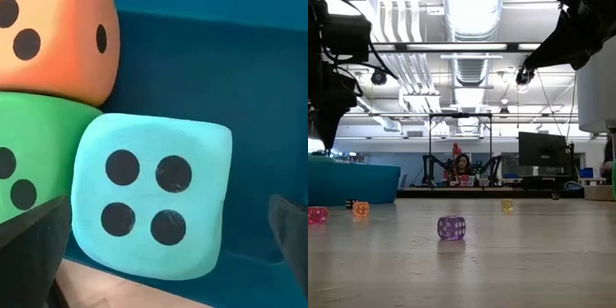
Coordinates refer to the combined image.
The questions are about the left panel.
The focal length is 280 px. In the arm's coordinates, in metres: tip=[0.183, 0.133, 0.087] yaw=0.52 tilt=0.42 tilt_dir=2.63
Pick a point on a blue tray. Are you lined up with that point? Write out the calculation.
Blue tray: at (281, 102)
Going straight down, the gripper lands at: (177, 198)
Gap right in the picture ~ 0.064 m
Gap up in the picture ~ 0.058 m
Picture right, in the arm's axes = (cos(yaw), sin(yaw)) = (cos(0.52), sin(0.52)) = (0.868, 0.497)
Picture up, in the arm's axes = (-sin(yaw), cos(yaw)) = (-0.497, 0.868)
Move = gap right * picture right + gap up * picture up = 0.064 * (0.868, 0.497) + 0.058 * (-0.497, 0.868) = (0.027, 0.082) m
Target = tip + move = (0.183, 0.133) + (0.027, 0.082) = (0.210, 0.215) m
Distance to move = sqrt(0.027**2 + 0.082**2) = 0.086 m
Lined up (within 0.02 m)? 0.086 >= 0.02, so no
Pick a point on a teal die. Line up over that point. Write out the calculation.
Teal die: at (150, 197)
Going straight down, the gripper lands at: (177, 198)
Gap right in the picture ~ -0.012 m
Gap up in the picture ~ 0.001 m
Picture right, in the arm's axes = (cos(yaw), sin(yaw)) = (cos(0.52), sin(0.52)) = (0.868, 0.497)
Picture up, in the arm's axes = (-sin(yaw), cos(yaw)) = (-0.497, 0.868)
Move = gap right * picture right + gap up * picture up = -0.012 * (0.868, 0.497) + 0.001 * (-0.497, 0.868) = (-0.011, -0.005) m
Target = tip + move = (0.183, 0.133) + (-0.011, -0.005) = (0.172, 0.128) m
Distance to move = sqrt((-0.011)**2 + (-0.005)**2) = 0.012 m
Lined up before moving (within 0.02 m)? 0.012 < 0.02, so yes
